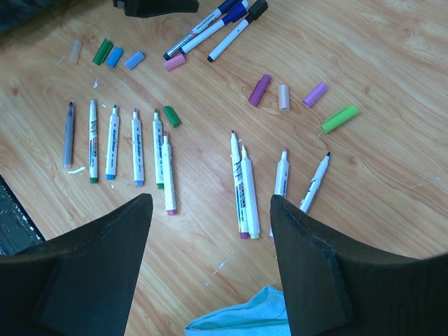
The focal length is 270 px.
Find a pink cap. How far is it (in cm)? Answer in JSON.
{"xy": [178, 59], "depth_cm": 37.8}
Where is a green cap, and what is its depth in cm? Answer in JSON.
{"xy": [351, 111], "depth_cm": 30.4}
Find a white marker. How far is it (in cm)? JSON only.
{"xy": [137, 150], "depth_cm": 37.6}
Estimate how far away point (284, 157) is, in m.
0.32
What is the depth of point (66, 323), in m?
0.07
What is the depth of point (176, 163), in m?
0.37
